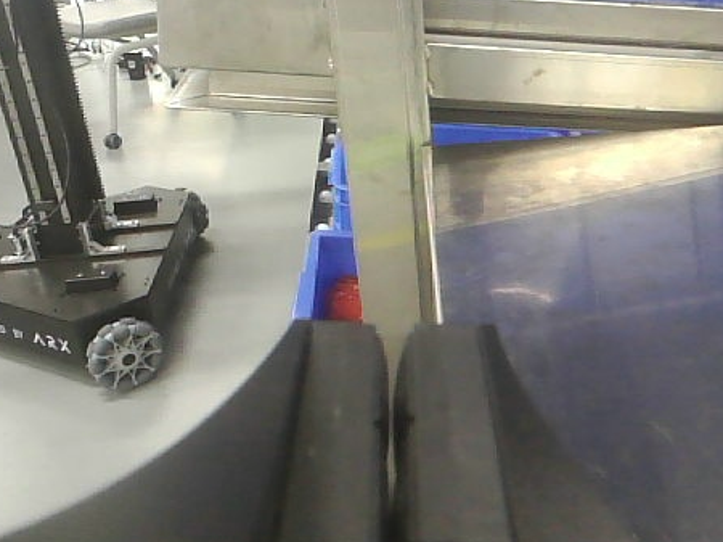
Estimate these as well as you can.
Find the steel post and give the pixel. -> column 376, row 82
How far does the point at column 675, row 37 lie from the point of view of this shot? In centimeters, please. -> 57.5 centimeters
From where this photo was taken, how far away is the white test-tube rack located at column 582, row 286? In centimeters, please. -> no white test-tube rack in this image
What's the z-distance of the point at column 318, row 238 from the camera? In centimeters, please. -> 89.8 centimeters
